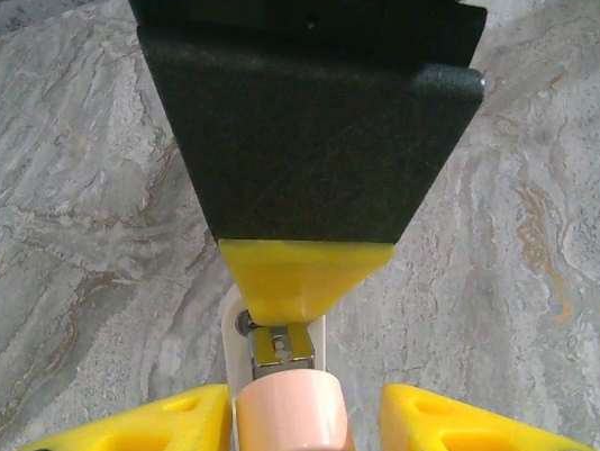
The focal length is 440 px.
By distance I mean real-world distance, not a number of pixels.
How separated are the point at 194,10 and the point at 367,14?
0.092 feet

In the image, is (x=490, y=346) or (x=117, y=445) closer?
(x=117, y=445)

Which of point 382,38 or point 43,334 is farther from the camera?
point 43,334

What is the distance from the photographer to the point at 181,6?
69 millimetres

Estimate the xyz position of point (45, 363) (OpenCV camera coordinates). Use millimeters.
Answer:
(-163, 89, 276)

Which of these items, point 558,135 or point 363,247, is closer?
point 363,247

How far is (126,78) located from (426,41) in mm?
405

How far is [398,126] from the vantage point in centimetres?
7.7

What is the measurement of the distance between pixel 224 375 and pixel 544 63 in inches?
10.49

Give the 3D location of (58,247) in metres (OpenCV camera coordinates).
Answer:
(-0.181, 0.017, 0.328)

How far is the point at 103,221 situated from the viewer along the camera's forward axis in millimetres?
328

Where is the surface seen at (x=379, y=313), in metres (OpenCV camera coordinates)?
(0.041, 0.045, 0.225)

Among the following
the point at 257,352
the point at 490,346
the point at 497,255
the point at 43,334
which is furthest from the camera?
the point at 43,334

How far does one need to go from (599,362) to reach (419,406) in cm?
15.2

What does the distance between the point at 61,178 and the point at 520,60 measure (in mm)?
360

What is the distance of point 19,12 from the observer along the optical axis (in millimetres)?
626

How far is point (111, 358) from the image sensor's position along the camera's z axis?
26.2 cm

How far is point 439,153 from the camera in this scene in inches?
3.19

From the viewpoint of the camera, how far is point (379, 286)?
0.764 feet

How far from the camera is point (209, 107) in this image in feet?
0.23

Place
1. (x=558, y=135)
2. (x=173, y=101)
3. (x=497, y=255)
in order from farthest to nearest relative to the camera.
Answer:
1. (x=558, y=135)
2. (x=497, y=255)
3. (x=173, y=101)

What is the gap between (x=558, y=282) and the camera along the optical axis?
205mm

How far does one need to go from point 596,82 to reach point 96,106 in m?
0.39
